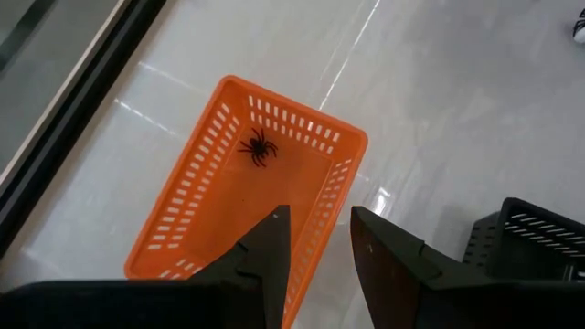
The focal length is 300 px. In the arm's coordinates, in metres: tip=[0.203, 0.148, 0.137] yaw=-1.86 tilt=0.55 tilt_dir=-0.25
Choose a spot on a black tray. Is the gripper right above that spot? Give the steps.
Black tray: pixel (539, 242)
Where the gripper would land: (313, 224)
Offset right in the picture ≈ 0.184 m
Offset up in the picture ≈ -0.015 m
Picture right, in the arm's axes = (cos(yaw), sin(yaw)) = (cos(-1.86), sin(-1.86)) = (-0.285, -0.958)
Picture up, in the arm's axes = (-sin(yaw), cos(yaw)) = (0.958, -0.285)
Move = offset right × picture right + offset up × picture up = 0.184 × (-0.285, -0.958) + (-0.015) × (0.958, -0.285) = (-0.067, -0.172) m
Target = tip + move = (0.203, 0.148) + (-0.067, -0.172) = (0.136, -0.024) m
Distance to move = √((-0.067)² + (-0.172)²) = 0.185 m
Lined up (within 0.02 m)? 0.185 ≥ 0.02, so no
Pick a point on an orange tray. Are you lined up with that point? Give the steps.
Orange tray: pixel (183, 233)
Where the gripper would land: (313, 224)
Offset right in the picture ≈ -0.104 m
Offset up in the picture ≈ -0.006 m
Picture right, in the arm's axes = (cos(yaw), sin(yaw)) = (cos(-1.86), sin(-1.86)) = (-0.285, -0.958)
Picture up, in the arm's axes = (-sin(yaw), cos(yaw)) = (0.958, -0.285)
Move = offset right × picture right + offset up × picture up = -0.104 × (-0.285, -0.958) + (-0.006) × (0.958, -0.285) = (0.024, 0.101) m
Target = tip + move = (0.203, 0.148) + (0.024, 0.101) = (0.227, 0.249) m
Distance to move = √(0.024² + 0.101²) = 0.104 m
Lined up (within 0.02 m)? 0.104 ≥ 0.02, so no
